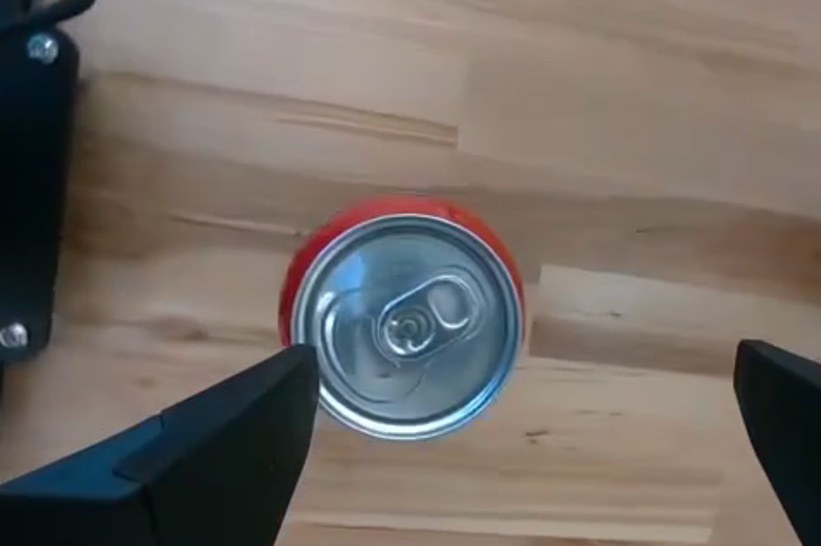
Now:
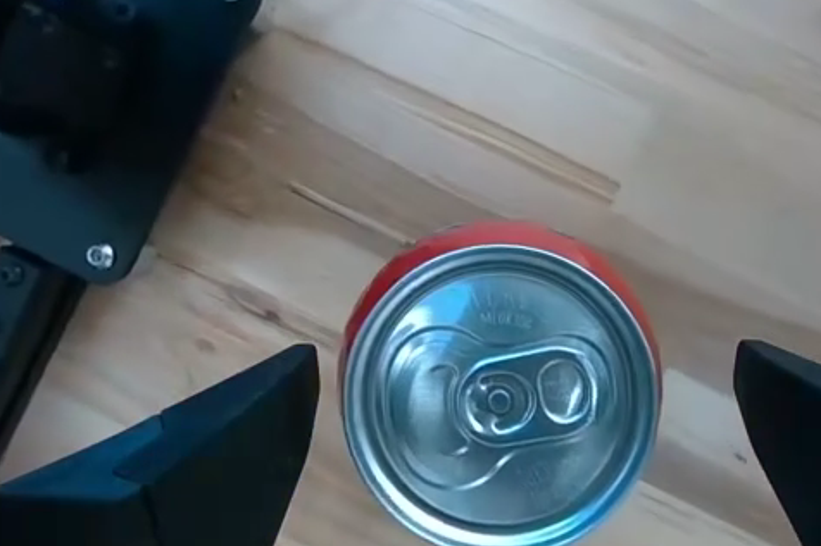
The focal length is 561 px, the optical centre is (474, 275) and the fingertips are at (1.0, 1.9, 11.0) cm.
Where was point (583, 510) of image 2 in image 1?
[490, 383]
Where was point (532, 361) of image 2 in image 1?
[423, 293]
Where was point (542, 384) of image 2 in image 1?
[435, 307]
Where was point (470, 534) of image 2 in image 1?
[420, 426]
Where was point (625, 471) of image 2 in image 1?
[508, 346]
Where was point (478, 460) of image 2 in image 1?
[408, 373]
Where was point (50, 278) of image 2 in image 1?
out of view
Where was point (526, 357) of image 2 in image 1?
[418, 291]
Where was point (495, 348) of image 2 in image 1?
[394, 293]
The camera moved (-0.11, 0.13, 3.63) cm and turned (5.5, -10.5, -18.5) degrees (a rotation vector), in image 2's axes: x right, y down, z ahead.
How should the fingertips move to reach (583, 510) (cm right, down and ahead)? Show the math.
In image 1: (490, 383)
Lens distortion: small
Without the rotation = (490, 383) rotated by (-5.5, 10.5, 18.5) degrees = (549, 458)
Shift in y = 458 - 510 = -52 px
Pixels from centre = 458 - 275 = 183 px
Depth = (focal length · move down - pixels from centre · move ahead) / shift = (561 · 0.13 - 183 · 3.63) / (-52) = (72.93 - 664.29) / (-52) = -591.36 / (-52) = 11.4 cm
Right of the camera = (x - centre x) · depth / focal length = (583 - 474) · 11.4 / 561 = 2.2 cm
Down from the camera = (y - centre y) · depth / focal length = (510 - 275) · 11.4 / 561 = 4.8 cm
From the fingertips = (right, down, depth) - fingertips = (2.2, 4.8, 11.4) - (1.0, 1.9, 11.0) = (1.2, 2.9, 0.4) cm
Between the fingers? no
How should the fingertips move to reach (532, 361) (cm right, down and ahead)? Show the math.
In image 1: (423, 293)
Lens distortion: small
Without the rotation = (423, 293) rotated by (-5.5, 10.5, 18.5) degrees = (513, 346)
Shift in x = 513 - 532 = -19 px
Pixels from centre = 513 - 474 = 39 px
Depth = (focal length · move right - pixels from centre · move ahead) / shift = (561 · (-0.11) - 39 · 3.63) / (-19) = (-61.71 - 141.57) / (-19) = -203.28 / (-19) = 10.7 cm
Right of the camera = (x - centre x) · depth / focal length = (532 - 474) · 10.7 / 561 = 1.1 cm
Down from the camera = (y - centre y) · depth / focal length = (361 - 275) · 10.7 / 561 = 1.6 cm
From the fingertips = (right, down, depth) - fingertips = (1.1, 1.6, 10.7) - (1.0, 1.9, 11.0) = (0.1, -0.3, -0.3) cm
Between the fingers? yes
